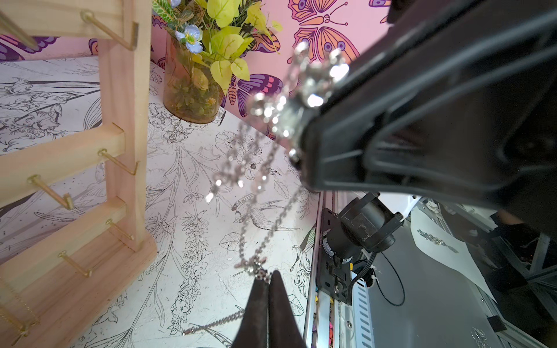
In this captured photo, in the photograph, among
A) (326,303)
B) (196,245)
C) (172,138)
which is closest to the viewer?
(196,245)

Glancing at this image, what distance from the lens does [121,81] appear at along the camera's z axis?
14.0cm

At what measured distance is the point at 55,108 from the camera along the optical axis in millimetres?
362

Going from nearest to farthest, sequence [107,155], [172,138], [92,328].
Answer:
[107,155], [92,328], [172,138]

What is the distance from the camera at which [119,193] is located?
0.681ft

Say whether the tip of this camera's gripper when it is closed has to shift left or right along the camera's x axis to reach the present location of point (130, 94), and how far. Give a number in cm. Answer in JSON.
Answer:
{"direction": "left", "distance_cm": 10.1}

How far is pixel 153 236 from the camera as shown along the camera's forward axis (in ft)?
0.955

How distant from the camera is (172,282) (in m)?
0.265

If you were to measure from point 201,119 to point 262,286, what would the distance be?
1.636 feet

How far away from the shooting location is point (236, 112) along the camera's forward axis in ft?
2.208

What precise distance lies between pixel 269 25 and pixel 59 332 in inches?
25.08

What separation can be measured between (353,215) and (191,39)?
16.89 inches

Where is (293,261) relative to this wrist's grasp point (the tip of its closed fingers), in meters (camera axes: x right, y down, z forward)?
(0.045, 0.110, 0.272)

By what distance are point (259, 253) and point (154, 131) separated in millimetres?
335

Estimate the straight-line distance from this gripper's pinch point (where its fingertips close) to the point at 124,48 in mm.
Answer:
159

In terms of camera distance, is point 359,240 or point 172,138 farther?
point 172,138

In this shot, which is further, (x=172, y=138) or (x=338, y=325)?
(x=172, y=138)

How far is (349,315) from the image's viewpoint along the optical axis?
33.8cm

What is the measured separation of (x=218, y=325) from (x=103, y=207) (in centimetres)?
19.3

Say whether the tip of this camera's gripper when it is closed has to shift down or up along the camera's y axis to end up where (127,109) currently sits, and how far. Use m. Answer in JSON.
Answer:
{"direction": "up", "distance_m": 0.095}

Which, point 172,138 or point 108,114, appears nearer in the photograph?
point 108,114

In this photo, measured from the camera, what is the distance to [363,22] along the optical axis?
0.458m

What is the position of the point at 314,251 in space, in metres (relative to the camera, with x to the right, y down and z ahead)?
(0.093, 0.156, 0.402)

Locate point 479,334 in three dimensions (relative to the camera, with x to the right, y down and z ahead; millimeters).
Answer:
(479, 348, 444)

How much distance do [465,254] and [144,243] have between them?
932 millimetres

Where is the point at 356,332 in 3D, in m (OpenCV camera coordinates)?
(0.146, 0.252, 0.324)

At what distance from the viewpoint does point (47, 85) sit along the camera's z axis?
389 mm
